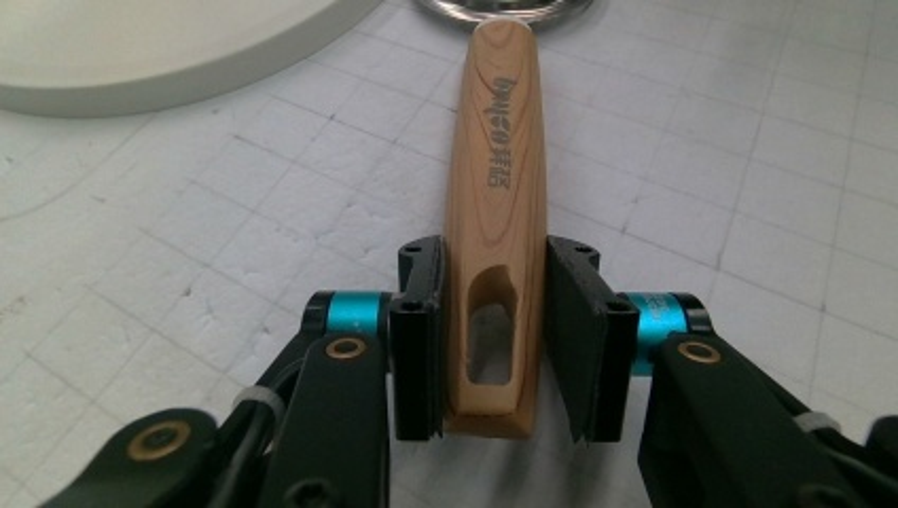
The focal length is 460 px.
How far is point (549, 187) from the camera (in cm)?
12.9
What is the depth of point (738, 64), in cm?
14.8
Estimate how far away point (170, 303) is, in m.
0.118
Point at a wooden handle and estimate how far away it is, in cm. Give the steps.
Position in the image: (496, 178)
Endpoints: (445, 228), (545, 228)
Apparent span = 545 - 445 = 100 px
Actual span: about 2.0 cm
Distance = focal length * actual span / apparent span = 460 * 2.0 / 100 = 9.2 cm
